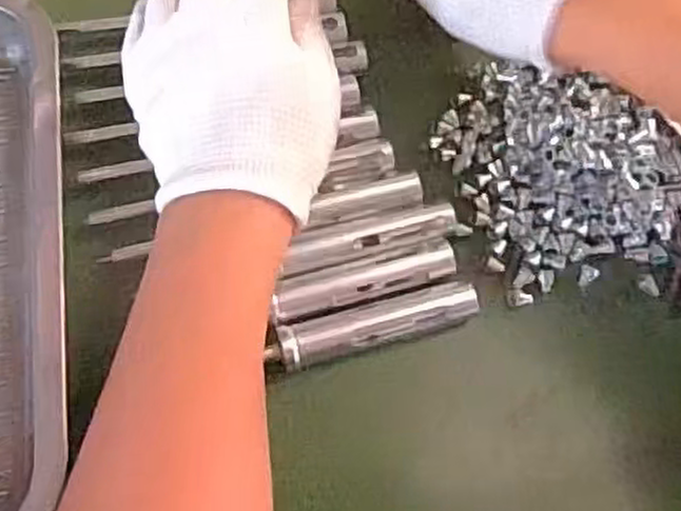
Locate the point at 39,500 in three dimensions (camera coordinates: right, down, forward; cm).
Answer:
(-11.2, 9.0, 29.0)

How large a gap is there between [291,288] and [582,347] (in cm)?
13.1

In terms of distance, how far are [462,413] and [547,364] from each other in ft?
0.15

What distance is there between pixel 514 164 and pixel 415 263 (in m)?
0.07

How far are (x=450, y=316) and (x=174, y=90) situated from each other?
0.503ft

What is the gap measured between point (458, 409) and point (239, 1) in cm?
19.7

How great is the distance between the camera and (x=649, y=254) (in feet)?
1.23

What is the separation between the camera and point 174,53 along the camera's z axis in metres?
0.31

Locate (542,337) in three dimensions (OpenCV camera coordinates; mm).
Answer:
(87, 34, 362)

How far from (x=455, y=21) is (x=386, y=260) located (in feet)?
0.35

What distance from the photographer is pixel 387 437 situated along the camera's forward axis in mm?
342

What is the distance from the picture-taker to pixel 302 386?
33.5 centimetres

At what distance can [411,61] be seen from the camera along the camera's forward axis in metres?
0.39

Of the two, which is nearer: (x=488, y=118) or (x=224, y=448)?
(x=224, y=448)

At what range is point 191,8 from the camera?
0.32 meters

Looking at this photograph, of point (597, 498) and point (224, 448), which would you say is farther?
point (597, 498)

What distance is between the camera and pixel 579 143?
1.254ft

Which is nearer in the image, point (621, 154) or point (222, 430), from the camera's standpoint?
point (222, 430)

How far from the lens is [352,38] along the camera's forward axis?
0.38 meters

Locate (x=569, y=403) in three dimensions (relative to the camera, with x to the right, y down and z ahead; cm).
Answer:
(9.7, 6.1, 35.9)

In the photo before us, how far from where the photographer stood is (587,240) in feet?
1.23
